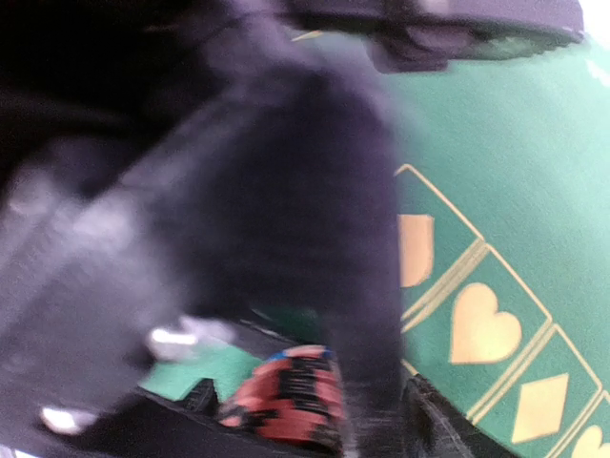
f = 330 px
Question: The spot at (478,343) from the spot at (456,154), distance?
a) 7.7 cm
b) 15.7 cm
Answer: a

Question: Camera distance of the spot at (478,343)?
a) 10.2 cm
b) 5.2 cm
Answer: a

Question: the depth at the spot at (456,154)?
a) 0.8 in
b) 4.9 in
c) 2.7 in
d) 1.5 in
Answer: b

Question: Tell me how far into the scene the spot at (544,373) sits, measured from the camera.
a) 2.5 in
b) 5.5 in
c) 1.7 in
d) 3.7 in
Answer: d

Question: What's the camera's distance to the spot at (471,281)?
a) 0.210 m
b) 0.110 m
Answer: b

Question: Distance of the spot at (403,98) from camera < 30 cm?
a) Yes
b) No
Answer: a

